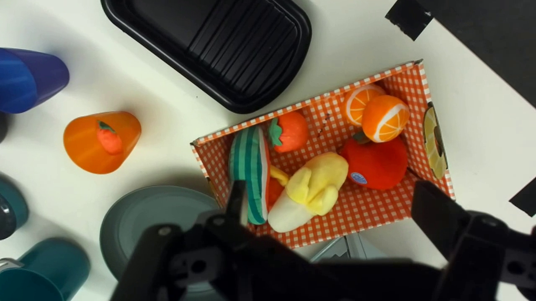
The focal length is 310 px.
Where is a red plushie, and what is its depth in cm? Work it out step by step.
Location: (378, 165)
Opposite edges: (348, 165), (407, 162)
Apparent span = √((407 - 348)² + (165 - 162)²) = 59 px
Physical span ≈ 7.0 cm
Distance = focal length · physical span / apparent span = 310 · 7.0 / 59 = 36.8 cm
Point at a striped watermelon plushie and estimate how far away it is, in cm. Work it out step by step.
Location: (247, 163)
Opposite edges: (229, 175), (267, 175)
Apparent span = 267 - 229 = 38 px
Physical span ≈ 4.8 cm
Distance = focal length · physical span / apparent span = 310 · 4.8 / 38 = 39.2 cm
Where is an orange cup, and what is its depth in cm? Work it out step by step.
Location: (79, 137)
Opposite edges: (98, 113), (109, 173)
Apparent span = √((109 - 98)² + (173 - 113)²) = 61 px
Physical span ≈ 8.0 cm
Distance = focal length · physical span / apparent span = 310 · 8.0 / 61 = 40.7 cm
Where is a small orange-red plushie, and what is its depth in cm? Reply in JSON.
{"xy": [294, 130], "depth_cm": 39.0}
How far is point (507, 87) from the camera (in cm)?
40.4
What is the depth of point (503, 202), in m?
0.465
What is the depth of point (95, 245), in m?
0.549
